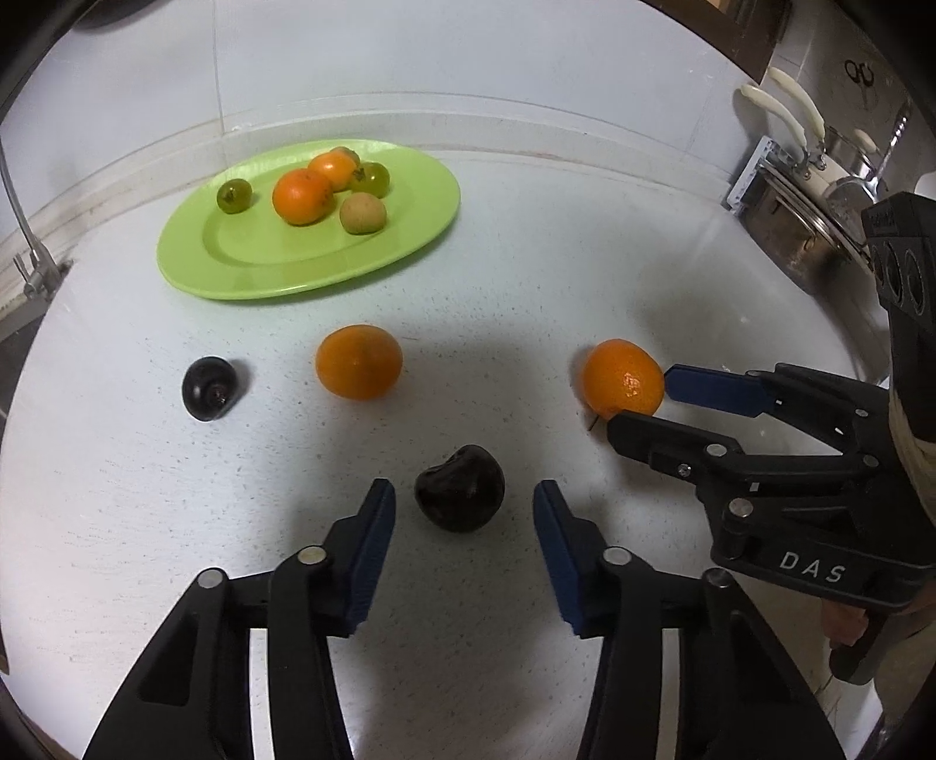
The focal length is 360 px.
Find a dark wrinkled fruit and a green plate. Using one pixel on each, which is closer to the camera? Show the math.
Dark wrinkled fruit: at (461, 496), depth ≈ 11.3 cm
Green plate: at (410, 234), depth ≈ 19.2 cm
Compare the depths: 11.3 < 19.2
Closer: dark wrinkled fruit
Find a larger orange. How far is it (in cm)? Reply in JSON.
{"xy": [623, 379], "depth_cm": 13.9}
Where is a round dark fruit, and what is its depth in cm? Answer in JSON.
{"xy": [209, 387], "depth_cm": 12.1}
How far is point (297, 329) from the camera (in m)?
0.166
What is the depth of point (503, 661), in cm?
10.5
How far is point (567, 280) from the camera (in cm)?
21.9
